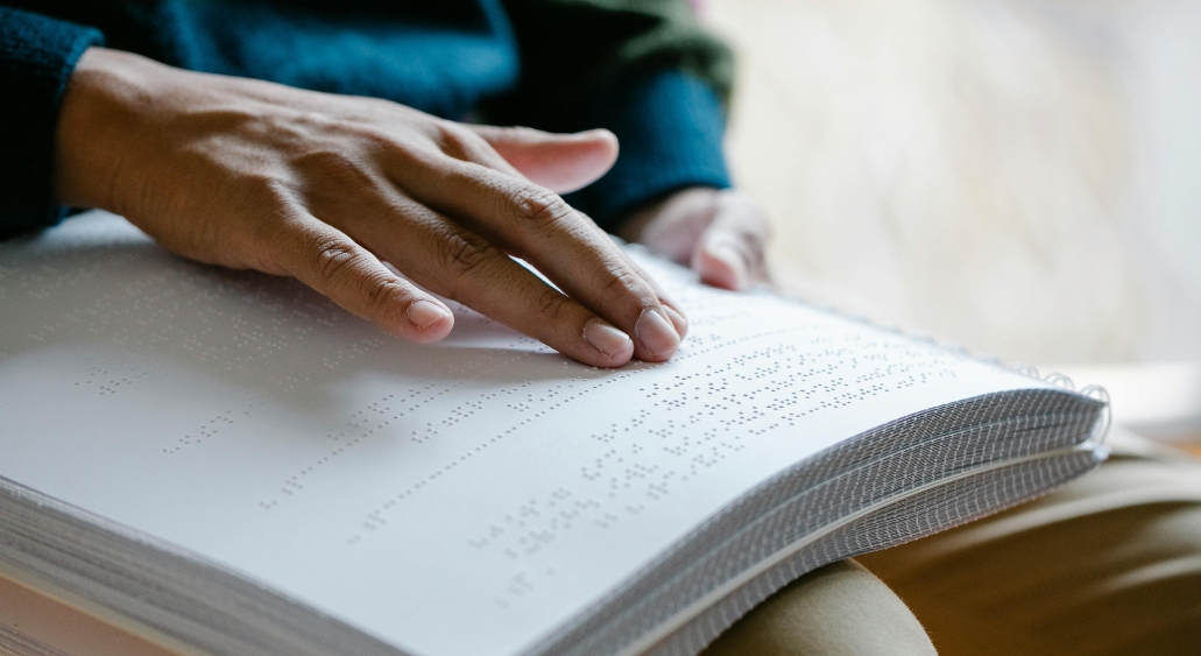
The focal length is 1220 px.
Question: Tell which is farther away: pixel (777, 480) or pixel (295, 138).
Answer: Pixel (295, 138).

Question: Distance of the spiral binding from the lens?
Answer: About 38.8 centimeters.

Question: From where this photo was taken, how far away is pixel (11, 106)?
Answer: About 38.3 centimeters.

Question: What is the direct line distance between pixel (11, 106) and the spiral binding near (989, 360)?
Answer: About 31.7 centimeters.

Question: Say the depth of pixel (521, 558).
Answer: About 26.7 centimeters.

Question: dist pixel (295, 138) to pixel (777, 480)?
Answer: About 19.4 centimeters.

